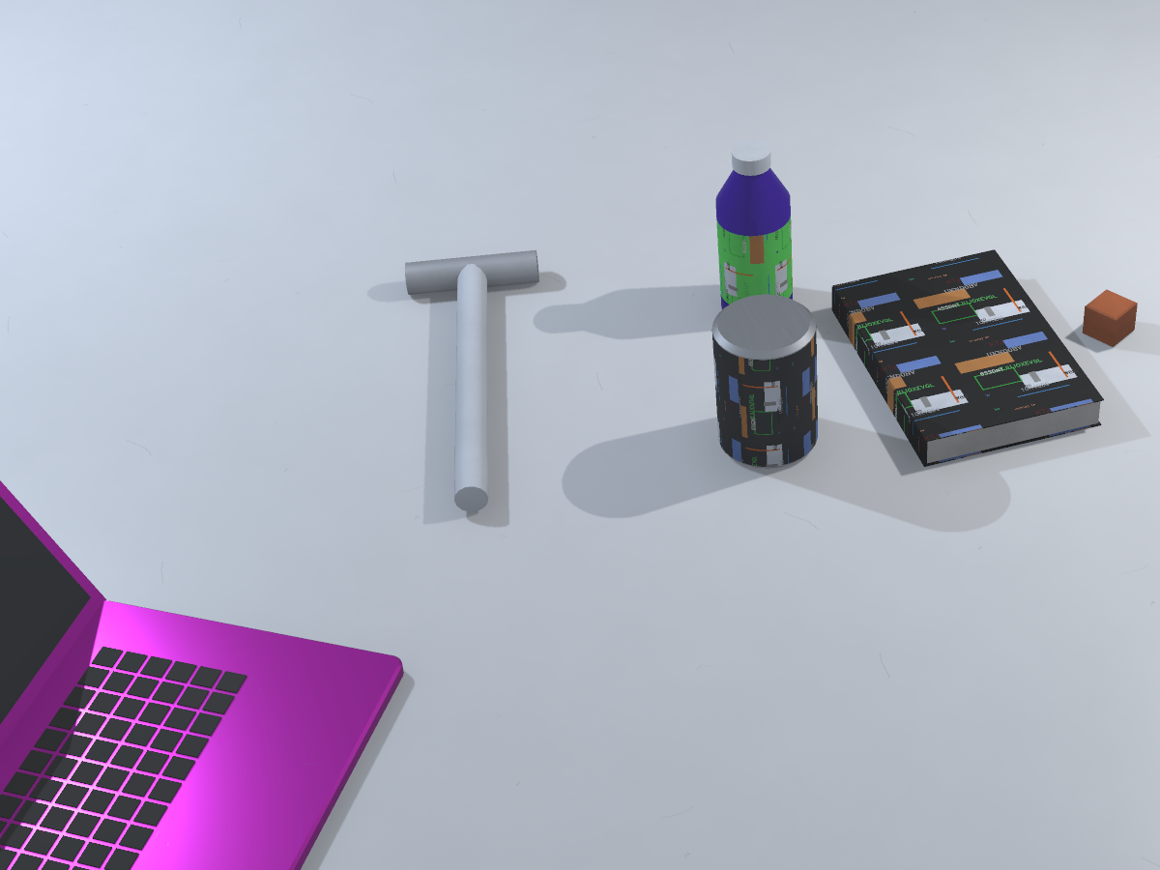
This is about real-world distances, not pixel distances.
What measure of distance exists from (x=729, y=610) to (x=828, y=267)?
402 millimetres

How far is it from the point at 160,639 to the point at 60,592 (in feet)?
0.26

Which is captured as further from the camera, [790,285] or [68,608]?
[790,285]

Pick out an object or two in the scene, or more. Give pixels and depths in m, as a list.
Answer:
- book [965,358]: 1.490 m
- can [766,380]: 1.393 m

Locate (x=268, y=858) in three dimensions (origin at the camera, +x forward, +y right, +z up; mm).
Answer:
(1205, -190, -259)

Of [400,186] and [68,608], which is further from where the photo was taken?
[400,186]

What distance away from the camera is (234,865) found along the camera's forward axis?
120.3 cm

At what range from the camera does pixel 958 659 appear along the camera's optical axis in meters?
1.29

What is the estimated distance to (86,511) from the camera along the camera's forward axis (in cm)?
148.4

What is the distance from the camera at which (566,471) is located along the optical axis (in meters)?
1.47

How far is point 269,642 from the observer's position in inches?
52.97

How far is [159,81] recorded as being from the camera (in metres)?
1.98

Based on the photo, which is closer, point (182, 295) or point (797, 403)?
point (797, 403)

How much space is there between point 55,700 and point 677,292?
60.6 centimetres

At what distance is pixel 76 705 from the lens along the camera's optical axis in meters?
1.32

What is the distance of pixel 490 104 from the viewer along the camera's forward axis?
1882 mm

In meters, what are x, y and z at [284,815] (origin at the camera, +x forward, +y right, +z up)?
(1.229, -0.184, -0.237)

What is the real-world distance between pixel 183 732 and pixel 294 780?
91 millimetres
